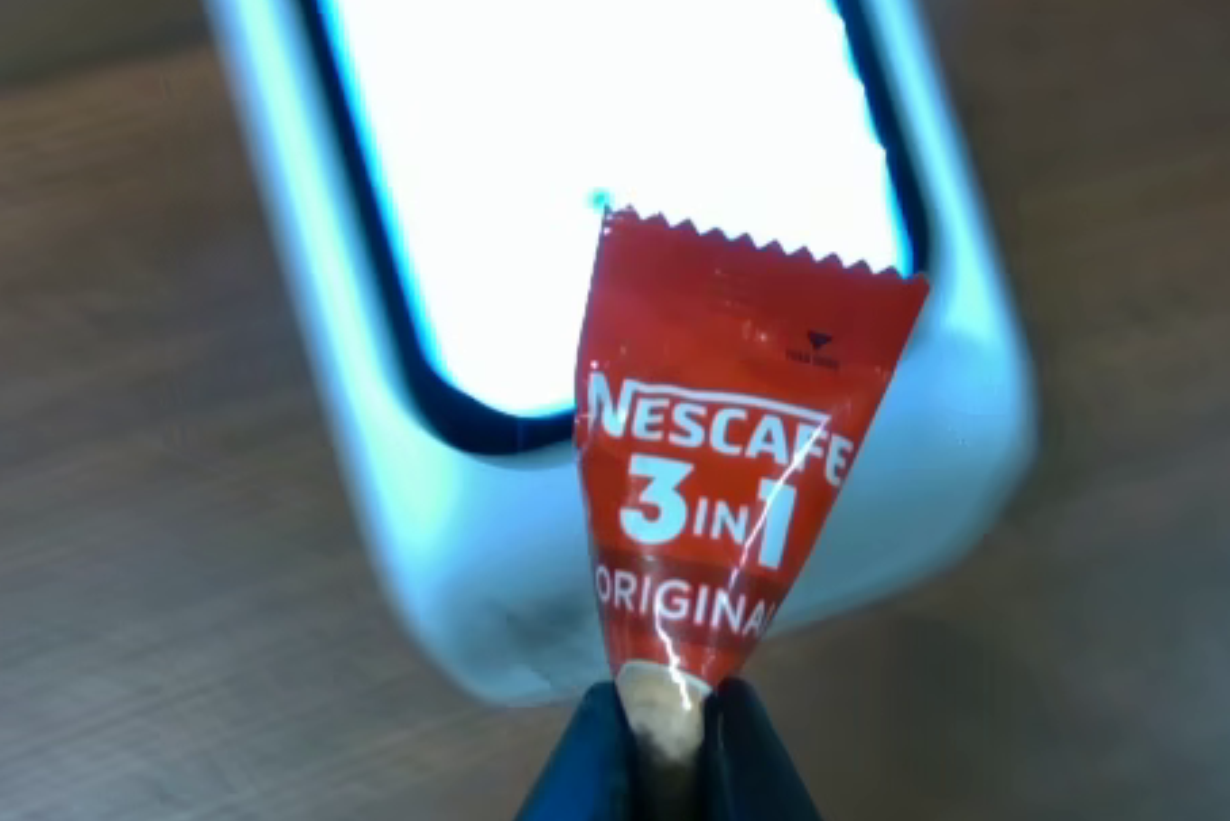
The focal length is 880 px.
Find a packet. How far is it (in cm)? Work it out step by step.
Position in the image: (743, 334)
Endpoints: (642, 779), (768, 244)
Apparent size = √((768 − 642)² + (779 − 244)²) = 550 px
Real size ≈ 5.8 cm
Depth = focal length × real size / apparent size = 880 × 5.8 / 550 = 9.3 cm
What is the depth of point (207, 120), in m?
0.210
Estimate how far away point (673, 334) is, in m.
0.096
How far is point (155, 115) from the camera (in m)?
0.210
